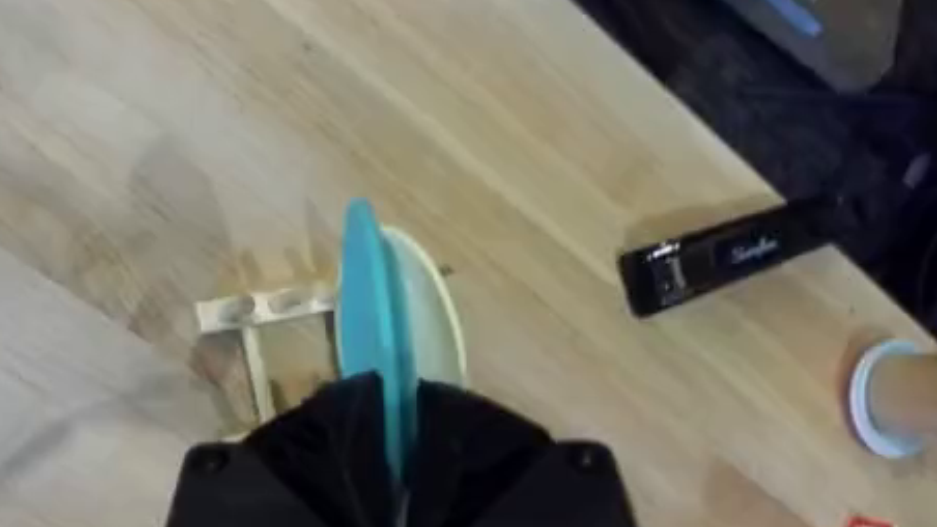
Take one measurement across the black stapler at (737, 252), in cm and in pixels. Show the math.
Real size: about 13.7 cm
Edge pixels: (625, 287), (825, 226)
Size in pixels = sqrt((825 - 625)^2 + (287 - 226)^2) = 209 px
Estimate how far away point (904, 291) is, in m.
1.650
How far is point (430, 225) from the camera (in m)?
0.428
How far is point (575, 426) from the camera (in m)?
0.455
